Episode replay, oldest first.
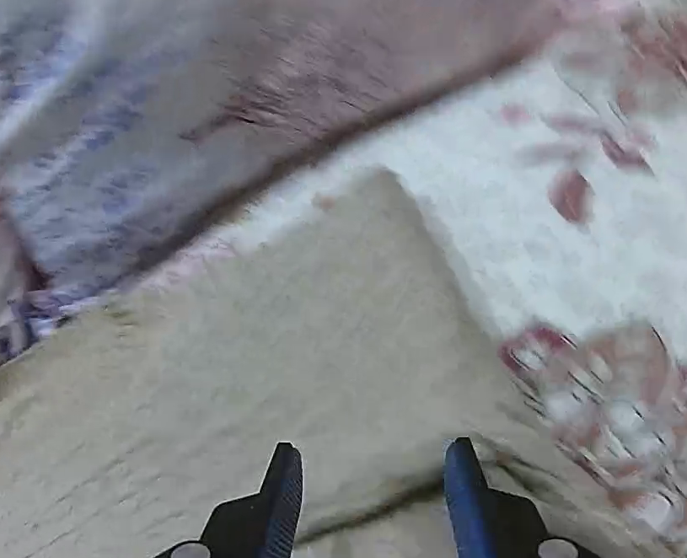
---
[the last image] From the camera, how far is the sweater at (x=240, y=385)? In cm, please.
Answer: 20.3
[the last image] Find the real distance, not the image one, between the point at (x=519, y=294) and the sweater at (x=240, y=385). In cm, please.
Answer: 11.7
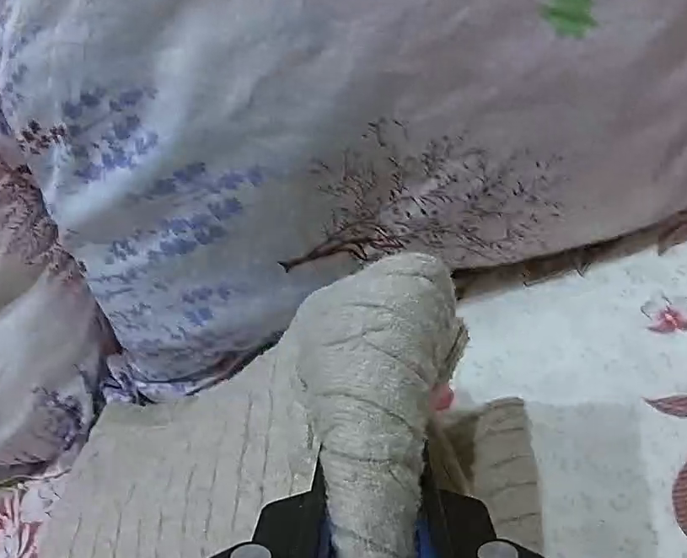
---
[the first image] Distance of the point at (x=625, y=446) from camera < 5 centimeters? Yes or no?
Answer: no
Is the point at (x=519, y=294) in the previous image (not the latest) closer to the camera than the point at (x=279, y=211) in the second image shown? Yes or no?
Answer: yes
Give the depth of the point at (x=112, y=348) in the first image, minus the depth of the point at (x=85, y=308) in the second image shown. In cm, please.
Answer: -4.6
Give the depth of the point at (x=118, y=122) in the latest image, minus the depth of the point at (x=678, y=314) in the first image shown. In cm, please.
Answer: 7.7
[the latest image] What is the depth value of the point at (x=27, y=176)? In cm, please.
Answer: 29.7
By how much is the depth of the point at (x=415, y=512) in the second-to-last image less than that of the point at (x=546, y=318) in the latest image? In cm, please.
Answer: 10.2
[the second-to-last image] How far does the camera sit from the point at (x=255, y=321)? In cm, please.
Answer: 22.6
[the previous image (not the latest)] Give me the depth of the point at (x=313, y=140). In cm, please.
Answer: 31.4
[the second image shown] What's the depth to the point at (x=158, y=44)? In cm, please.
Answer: 21.1
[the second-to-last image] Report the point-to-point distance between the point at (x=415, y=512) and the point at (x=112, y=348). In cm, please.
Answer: 20.7
